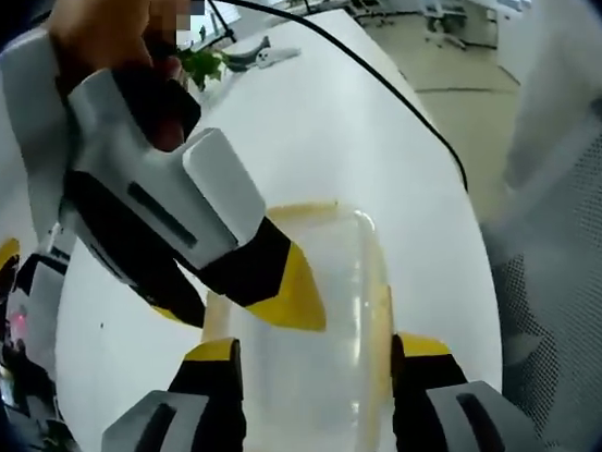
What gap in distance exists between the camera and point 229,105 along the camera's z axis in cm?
50.4

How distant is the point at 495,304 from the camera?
13.5 centimetres

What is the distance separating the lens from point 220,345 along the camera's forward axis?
3.54 inches

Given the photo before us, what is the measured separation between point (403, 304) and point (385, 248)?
2.11 inches

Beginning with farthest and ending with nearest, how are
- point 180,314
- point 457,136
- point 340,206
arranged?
point 457,136
point 340,206
point 180,314

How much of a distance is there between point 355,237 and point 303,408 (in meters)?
0.165

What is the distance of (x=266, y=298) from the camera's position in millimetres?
73

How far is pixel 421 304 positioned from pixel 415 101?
293 mm

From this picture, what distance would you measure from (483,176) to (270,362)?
137.0 cm

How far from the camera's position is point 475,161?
1033 millimetres

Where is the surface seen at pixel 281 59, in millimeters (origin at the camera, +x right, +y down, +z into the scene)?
(-67, -504, 566)

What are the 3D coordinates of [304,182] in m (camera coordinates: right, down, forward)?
(0.004, -0.052, 0.274)

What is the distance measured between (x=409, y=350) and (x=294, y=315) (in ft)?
0.169

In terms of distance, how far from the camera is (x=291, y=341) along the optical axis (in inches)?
7.35

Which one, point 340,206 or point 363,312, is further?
point 340,206

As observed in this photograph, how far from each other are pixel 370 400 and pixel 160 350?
256mm

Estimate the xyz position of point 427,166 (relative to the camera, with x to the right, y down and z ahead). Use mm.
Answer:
(140, -68, 226)

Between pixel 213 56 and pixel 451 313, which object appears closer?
pixel 451 313

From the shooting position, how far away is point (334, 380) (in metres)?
0.157

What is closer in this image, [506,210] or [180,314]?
[180,314]

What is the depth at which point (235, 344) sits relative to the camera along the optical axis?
0.095 meters

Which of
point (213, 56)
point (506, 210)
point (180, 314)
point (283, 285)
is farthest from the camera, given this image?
point (213, 56)

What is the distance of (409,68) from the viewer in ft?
5.512
